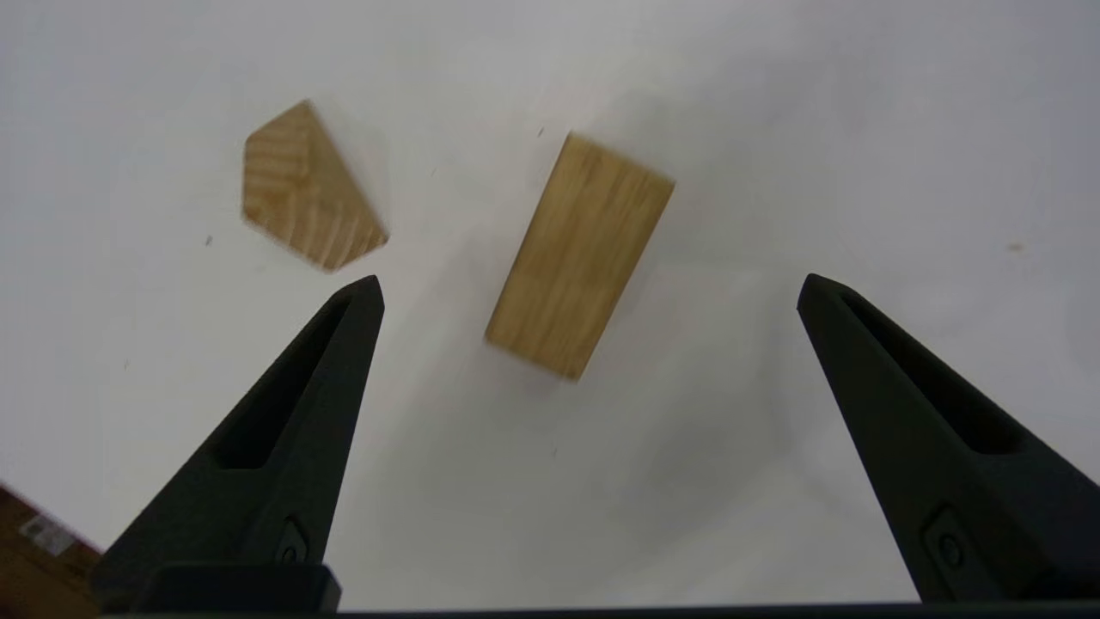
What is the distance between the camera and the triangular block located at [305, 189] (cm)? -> about 15.1 centimetres
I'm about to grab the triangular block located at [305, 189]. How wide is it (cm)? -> about 3.1 centimetres
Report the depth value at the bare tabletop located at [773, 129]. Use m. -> about 0.155 metres
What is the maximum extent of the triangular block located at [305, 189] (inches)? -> about 1.8 inches
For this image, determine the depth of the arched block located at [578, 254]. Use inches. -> about 5.5 inches
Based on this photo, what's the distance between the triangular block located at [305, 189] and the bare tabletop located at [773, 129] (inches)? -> about 5.2 inches
